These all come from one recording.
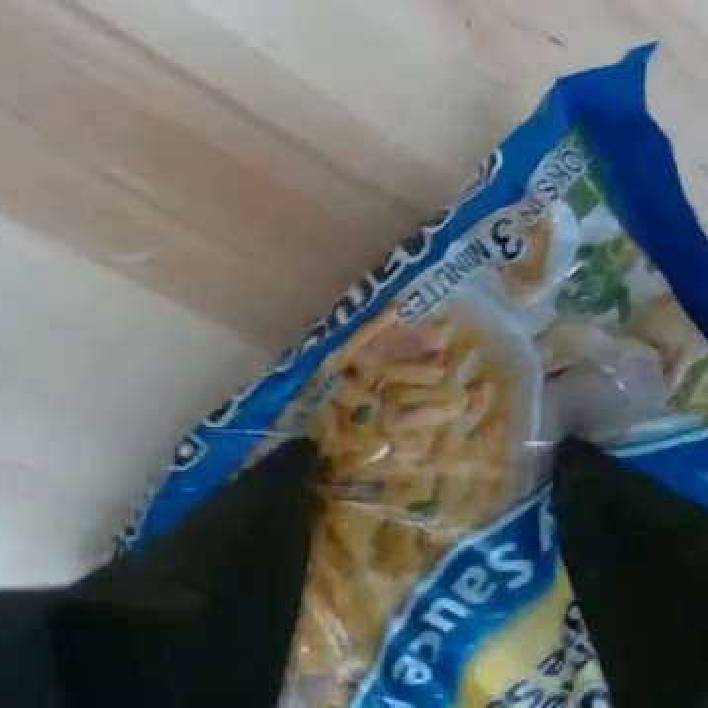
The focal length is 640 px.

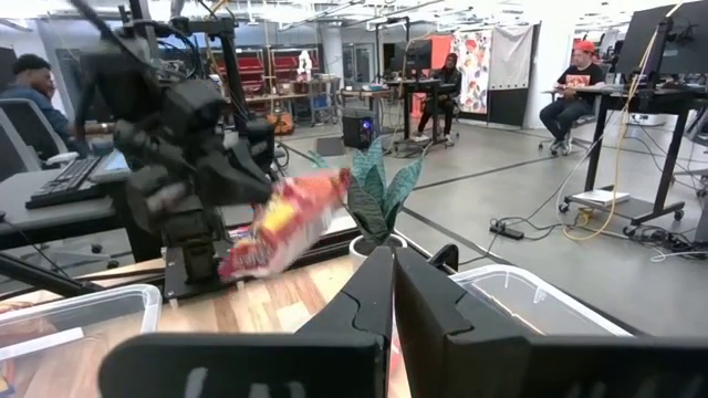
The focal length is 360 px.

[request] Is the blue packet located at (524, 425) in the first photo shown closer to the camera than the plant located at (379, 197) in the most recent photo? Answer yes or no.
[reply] yes
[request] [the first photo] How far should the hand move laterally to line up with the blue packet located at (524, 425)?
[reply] 0.012 metres right
